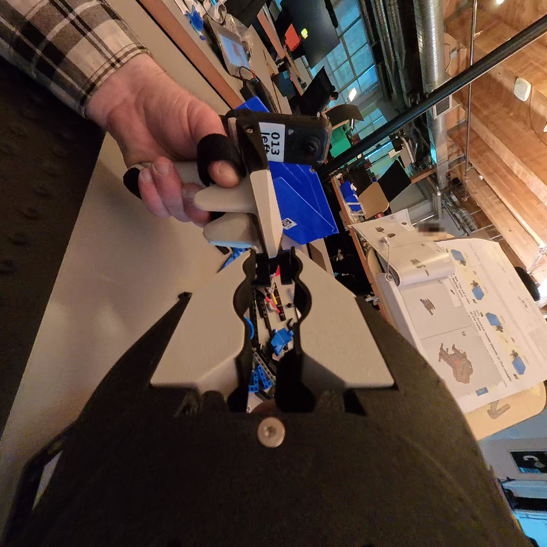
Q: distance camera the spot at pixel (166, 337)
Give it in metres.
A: 0.076 metres
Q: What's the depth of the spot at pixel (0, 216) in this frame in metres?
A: 0.145 metres
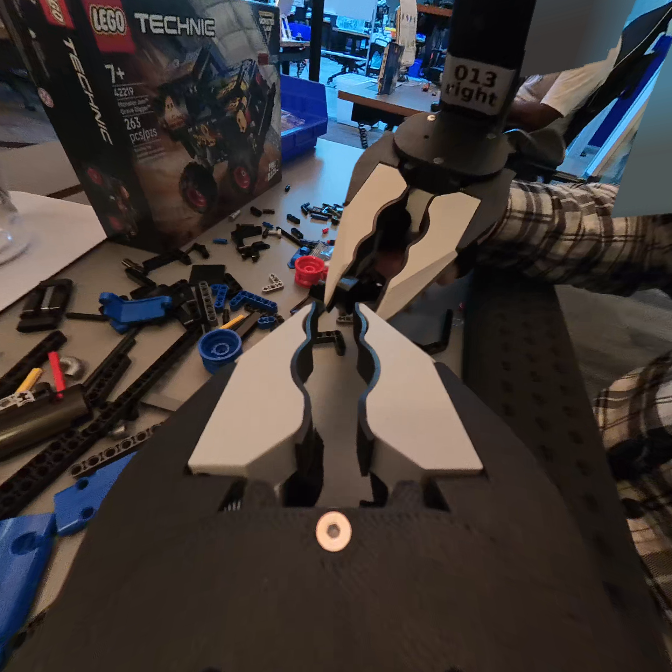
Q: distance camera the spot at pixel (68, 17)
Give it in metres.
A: 0.176 metres
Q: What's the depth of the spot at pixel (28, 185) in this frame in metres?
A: 0.360 metres
